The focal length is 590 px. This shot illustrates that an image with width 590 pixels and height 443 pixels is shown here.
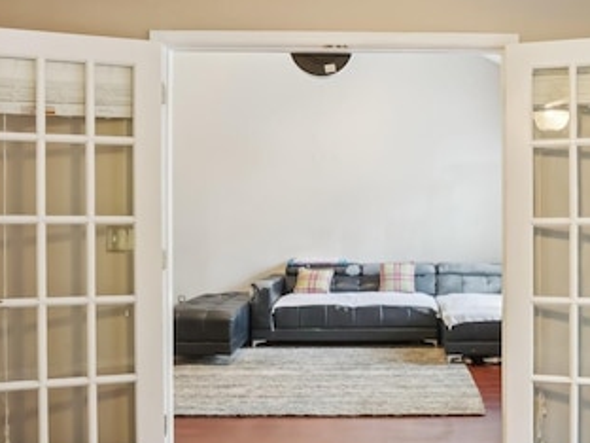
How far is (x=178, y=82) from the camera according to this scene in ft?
23.4

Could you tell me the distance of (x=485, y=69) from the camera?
6812mm

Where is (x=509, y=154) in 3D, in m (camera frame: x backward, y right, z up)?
(-2.48, 0.95, 0.30)

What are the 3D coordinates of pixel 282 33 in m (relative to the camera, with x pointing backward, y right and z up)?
(-2.68, -0.04, 0.85)

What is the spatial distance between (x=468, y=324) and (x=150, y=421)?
3116mm

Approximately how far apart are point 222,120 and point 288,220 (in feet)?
4.63

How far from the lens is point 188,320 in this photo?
538 cm

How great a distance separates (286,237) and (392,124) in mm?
1835

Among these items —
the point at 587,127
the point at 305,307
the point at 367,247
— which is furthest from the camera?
the point at 367,247

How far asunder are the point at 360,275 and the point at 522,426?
13.4 feet

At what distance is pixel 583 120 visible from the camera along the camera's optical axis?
240 centimetres

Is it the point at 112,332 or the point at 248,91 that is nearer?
the point at 112,332

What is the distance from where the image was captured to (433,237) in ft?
22.4

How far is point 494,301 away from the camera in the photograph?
5.49 metres

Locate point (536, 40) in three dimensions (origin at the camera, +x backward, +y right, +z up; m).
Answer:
(-2.52, 1.10, 0.83)

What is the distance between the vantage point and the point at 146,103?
8.91ft

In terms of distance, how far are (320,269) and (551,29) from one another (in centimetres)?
440

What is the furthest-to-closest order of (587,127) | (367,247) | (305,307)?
(367,247)
(305,307)
(587,127)

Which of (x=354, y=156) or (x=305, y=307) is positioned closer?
(x=305, y=307)

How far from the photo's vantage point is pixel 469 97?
6.81 meters

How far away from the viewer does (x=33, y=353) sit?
276 cm

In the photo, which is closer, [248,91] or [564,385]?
[564,385]

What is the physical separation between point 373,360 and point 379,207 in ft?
7.37
